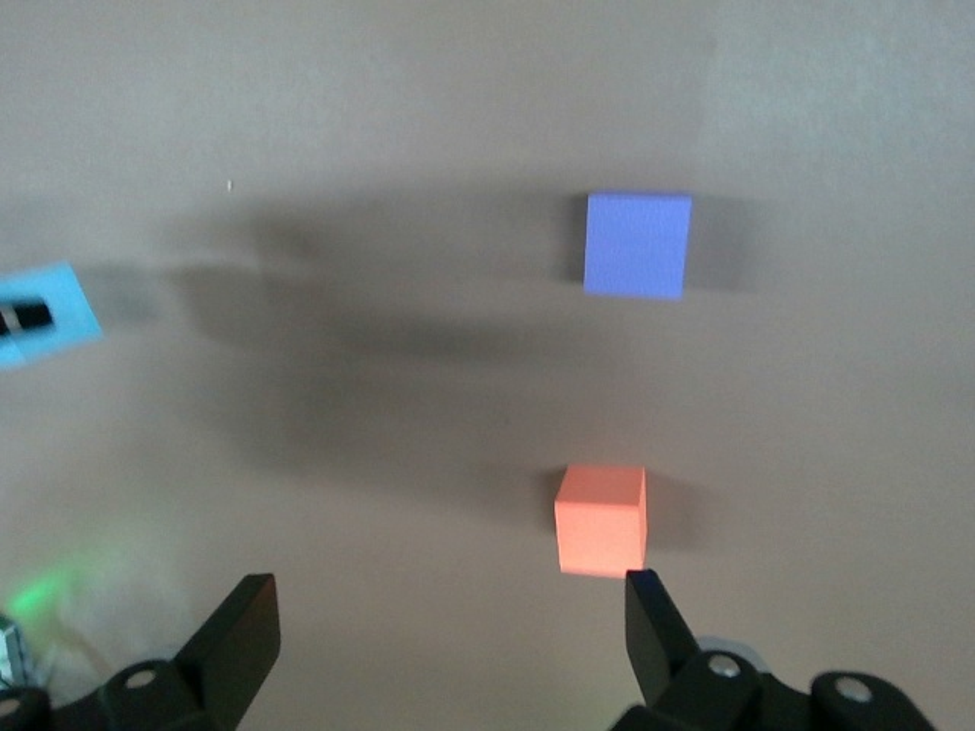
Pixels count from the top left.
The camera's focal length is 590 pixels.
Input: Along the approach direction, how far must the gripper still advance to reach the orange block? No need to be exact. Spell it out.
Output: Twenty-six centimetres.
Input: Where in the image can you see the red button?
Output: No red button visible.
